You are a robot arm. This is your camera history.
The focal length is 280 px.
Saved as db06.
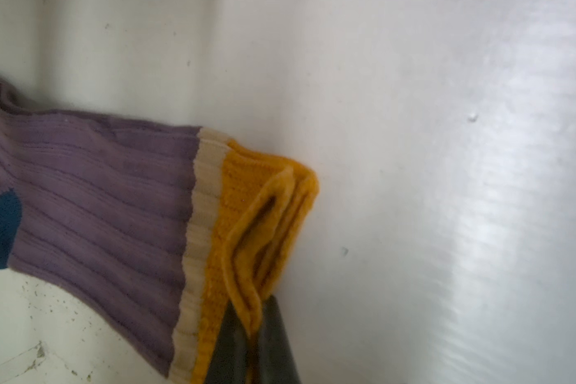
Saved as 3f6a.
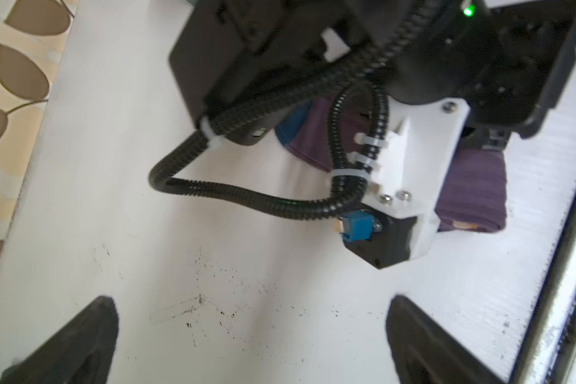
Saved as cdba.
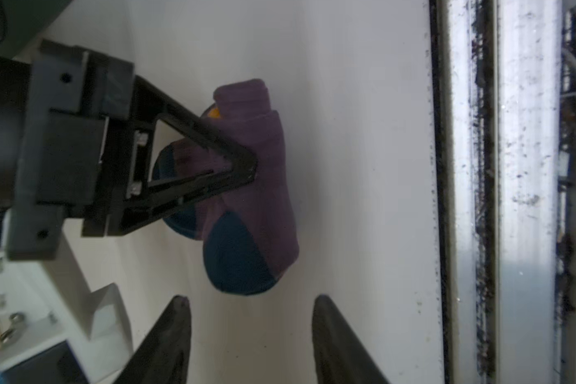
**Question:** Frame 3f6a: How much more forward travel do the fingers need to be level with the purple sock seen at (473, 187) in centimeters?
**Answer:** 9.5 cm

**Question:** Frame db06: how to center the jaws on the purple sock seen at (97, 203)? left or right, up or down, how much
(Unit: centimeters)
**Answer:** 7.2 cm to the left / 1.1 cm up

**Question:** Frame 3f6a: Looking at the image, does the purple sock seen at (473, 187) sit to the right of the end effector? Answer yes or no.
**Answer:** yes

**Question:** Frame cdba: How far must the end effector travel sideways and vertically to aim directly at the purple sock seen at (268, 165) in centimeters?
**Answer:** 1.1 cm to the right / 0.8 cm up

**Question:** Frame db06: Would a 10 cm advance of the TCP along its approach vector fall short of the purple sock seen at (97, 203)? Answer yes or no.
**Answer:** no

